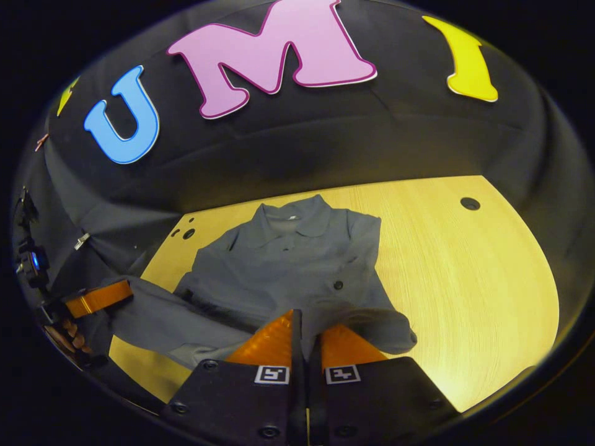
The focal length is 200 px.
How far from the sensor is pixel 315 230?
44.2cm

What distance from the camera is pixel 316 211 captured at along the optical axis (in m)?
0.49

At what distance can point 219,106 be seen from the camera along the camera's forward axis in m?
0.32

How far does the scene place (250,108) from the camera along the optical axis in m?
0.33

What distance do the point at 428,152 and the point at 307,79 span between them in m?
0.34

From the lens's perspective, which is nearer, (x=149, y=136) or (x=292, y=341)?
(x=292, y=341)

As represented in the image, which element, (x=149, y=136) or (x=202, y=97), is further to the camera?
(x=149, y=136)

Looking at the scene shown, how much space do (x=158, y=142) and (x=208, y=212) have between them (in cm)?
37.7

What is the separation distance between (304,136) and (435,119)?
307mm

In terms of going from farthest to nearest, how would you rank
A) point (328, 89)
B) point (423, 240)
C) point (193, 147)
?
point (193, 147), point (423, 240), point (328, 89)

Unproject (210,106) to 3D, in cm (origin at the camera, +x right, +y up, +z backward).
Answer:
(-18.1, 27.6, -31.9)

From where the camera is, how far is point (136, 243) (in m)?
0.72

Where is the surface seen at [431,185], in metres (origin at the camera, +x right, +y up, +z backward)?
(0.364, 0.119, -0.444)

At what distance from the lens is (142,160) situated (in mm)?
431

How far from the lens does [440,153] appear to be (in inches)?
15.00

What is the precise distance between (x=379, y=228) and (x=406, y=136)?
25.2 centimetres

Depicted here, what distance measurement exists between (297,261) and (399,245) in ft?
0.66

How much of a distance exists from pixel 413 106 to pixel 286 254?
453 mm

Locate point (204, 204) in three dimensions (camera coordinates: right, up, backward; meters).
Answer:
(-0.335, 0.079, -0.663)

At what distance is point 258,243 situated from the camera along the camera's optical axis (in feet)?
1.54

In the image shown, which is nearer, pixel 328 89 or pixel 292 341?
pixel 292 341

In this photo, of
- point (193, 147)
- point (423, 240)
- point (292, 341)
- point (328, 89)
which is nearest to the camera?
point (292, 341)

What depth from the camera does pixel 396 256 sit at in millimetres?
328
